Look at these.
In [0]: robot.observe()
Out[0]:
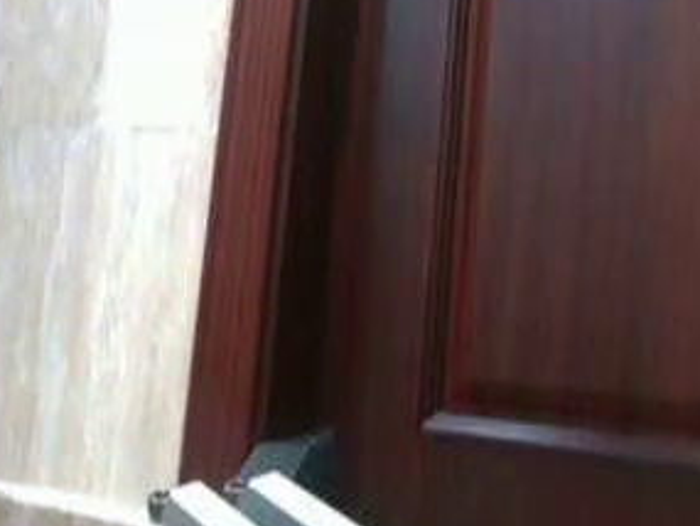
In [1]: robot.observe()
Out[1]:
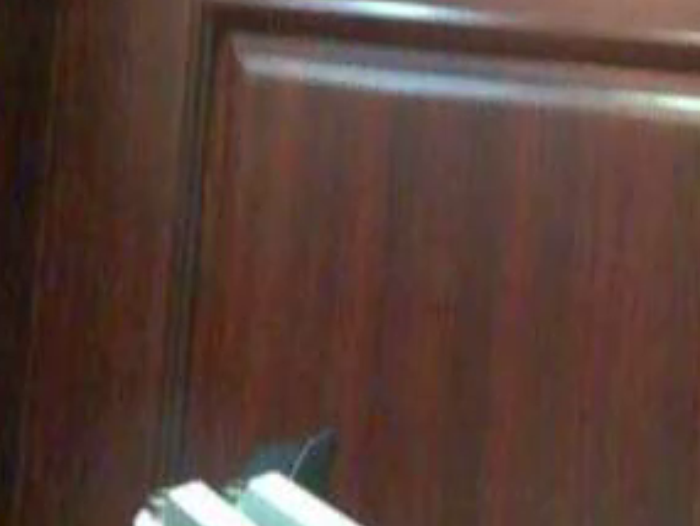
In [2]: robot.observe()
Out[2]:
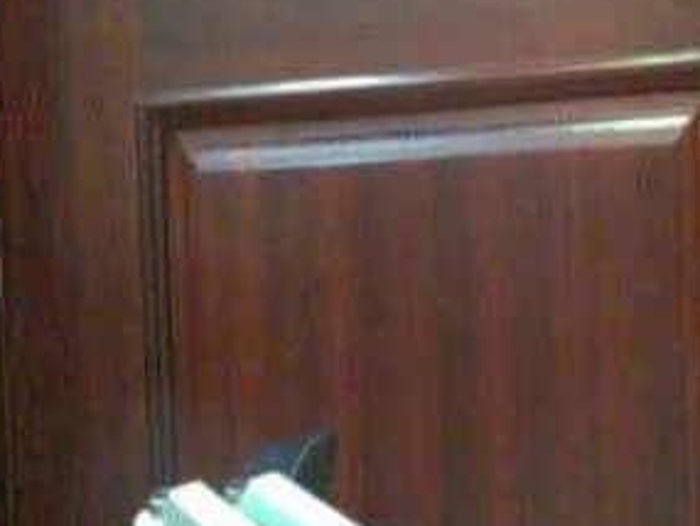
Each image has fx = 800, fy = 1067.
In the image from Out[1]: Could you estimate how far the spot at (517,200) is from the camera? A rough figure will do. 57cm.
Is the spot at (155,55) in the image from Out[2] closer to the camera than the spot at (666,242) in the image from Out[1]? No.
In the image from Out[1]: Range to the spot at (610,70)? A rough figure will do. 54cm.
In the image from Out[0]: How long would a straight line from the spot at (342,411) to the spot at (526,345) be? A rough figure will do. 20cm.
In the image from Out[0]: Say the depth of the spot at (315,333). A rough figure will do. 85cm.
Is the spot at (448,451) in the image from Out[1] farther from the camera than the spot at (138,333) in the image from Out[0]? No.
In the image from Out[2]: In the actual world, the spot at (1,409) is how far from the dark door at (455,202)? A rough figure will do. 36cm.
